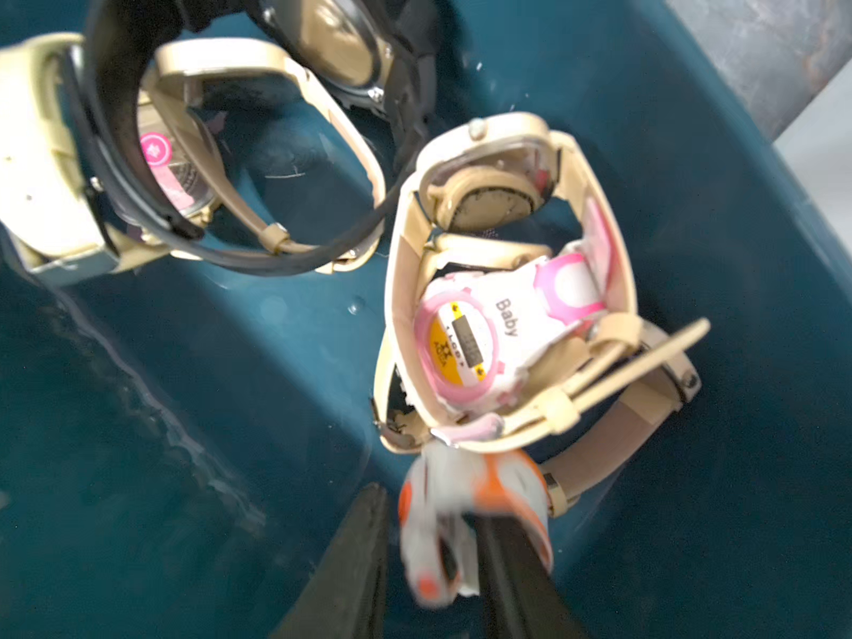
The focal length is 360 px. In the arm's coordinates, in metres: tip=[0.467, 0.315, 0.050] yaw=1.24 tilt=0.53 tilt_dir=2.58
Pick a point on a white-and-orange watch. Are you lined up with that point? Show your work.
White-and-orange watch: pixel (506, 481)
Where the gripper would land: (418, 471)
Offset right in the image ≈ 0.013 m
Offset up in the image ≈ 0.016 m (measured parallel to the ground, though from here the point appears below the landing spot)
Image right, in the arm's axes = (cos(yaw), sin(yaw)) = (cos(1.24), sin(1.24)) = (0.325, 0.946)
Image up, in the arm's axes = (-sin(yaw), cos(yaw)) = (-0.946, 0.325)
Move = offset right * image right + offset up * image up = 0.013 * (0.325, 0.946) + 0.016 * (-0.946, 0.325) = (-0.011, 0.017) m
Target = tip + move = (0.467, 0.315) + (-0.011, 0.017) = (0.456, 0.332) m
Length of the move = sqrt((-0.011)^2 + 0.017^2) = 0.02025 m
Lined up (within 0.02 m)? 0.02025 >= 0.02, so no
